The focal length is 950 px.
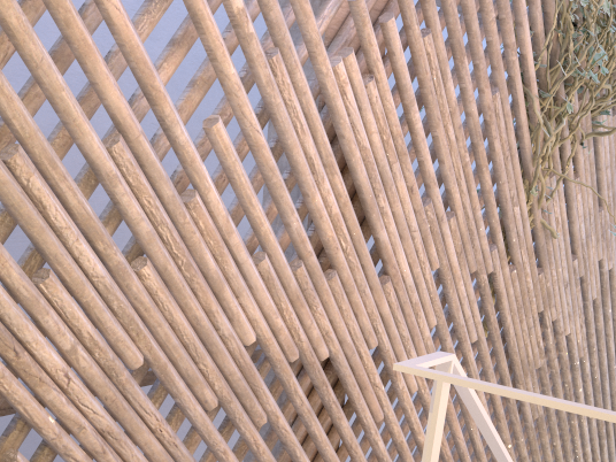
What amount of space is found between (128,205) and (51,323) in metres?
0.24

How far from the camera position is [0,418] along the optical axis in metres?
3.28

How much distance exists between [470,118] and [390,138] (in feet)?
1.40

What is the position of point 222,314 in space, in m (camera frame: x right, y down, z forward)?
(-0.16, 0.15, 1.80)

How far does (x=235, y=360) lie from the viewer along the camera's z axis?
73.5 inches

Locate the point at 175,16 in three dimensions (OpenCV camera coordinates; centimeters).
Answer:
(-48, -72, 378)

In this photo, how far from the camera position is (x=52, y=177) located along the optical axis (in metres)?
1.44

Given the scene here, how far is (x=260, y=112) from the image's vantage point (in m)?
1.95

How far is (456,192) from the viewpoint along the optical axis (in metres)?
2.57

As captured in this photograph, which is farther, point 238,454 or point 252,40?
point 238,454

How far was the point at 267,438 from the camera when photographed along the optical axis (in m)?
2.10

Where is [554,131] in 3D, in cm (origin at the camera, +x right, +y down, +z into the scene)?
(68, -25, 292)

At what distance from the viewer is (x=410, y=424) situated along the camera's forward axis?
8.47 feet

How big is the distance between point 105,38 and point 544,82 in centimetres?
148

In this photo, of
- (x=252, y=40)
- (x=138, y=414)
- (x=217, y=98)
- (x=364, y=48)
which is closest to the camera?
(x=138, y=414)

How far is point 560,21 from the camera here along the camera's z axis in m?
2.92

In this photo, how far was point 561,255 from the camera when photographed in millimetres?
3334

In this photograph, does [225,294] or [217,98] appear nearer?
[225,294]

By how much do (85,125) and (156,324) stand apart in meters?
0.35

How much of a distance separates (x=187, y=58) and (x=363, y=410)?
75.9 inches

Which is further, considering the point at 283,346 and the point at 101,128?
the point at 101,128

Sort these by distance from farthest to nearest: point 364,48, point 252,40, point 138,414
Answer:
point 364,48
point 252,40
point 138,414

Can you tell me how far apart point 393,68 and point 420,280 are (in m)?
0.51
